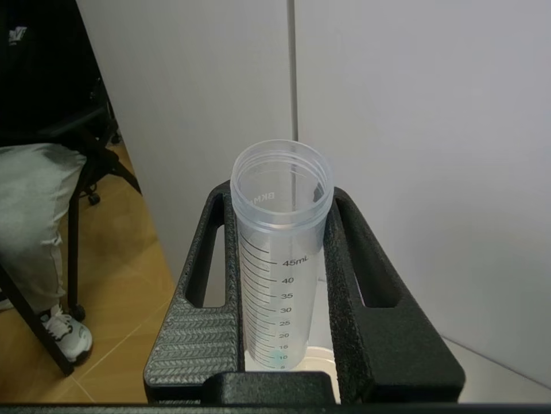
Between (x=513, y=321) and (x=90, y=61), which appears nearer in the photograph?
(x=513, y=321)

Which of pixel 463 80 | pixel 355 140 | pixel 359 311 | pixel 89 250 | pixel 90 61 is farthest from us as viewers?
pixel 89 250

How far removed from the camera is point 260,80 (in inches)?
15.32

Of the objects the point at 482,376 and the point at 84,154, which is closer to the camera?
the point at 482,376

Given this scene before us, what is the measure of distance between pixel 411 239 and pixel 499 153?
0.407 ft

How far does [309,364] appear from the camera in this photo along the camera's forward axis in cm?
31.3

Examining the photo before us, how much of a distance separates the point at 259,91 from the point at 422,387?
1.213ft

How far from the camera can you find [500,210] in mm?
305

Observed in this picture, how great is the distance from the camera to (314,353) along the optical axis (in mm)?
320

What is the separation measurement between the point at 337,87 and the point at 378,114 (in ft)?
0.144

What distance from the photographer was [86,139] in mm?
1208

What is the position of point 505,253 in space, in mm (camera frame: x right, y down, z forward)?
(192, 39, 324)

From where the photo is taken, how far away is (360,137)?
34.6 centimetres

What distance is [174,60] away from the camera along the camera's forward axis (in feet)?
1.527

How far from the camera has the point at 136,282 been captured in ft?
5.073

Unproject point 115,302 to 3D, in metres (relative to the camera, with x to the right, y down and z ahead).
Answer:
(-0.659, 0.390, 1.471)

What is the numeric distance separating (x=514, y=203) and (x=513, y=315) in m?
0.122

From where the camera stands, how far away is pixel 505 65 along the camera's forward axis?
247mm

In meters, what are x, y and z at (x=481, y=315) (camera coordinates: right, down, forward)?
(0.199, 0.105, 0.374)

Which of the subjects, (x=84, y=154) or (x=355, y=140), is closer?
(x=355, y=140)

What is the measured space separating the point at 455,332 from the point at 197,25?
1.427 ft

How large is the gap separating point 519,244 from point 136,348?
51.00 inches

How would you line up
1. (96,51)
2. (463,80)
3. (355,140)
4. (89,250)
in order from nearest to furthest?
(463,80) → (355,140) → (96,51) → (89,250)
